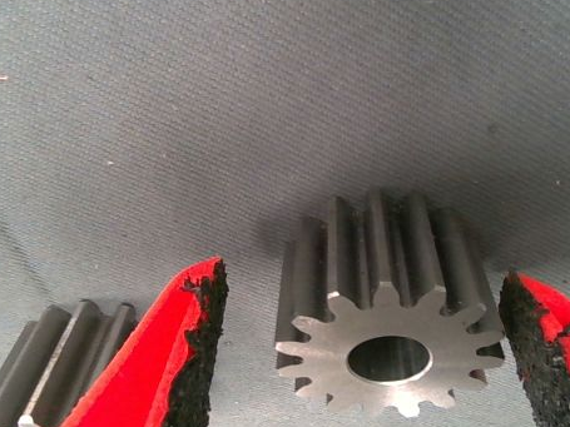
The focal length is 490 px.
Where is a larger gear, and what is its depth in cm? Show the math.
Location: (388, 323)
Endpoints: (281, 297), (495, 310)
Apparent size = √((495 - 281)² + (310 - 297)²) = 214 px
True size ≈ 3.8 cm
Depth = focal length × true size / apparent size = 490 × 3.8 / 214 = 8.7 cm
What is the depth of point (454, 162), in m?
0.095
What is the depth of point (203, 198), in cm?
10.0
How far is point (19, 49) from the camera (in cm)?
8.1
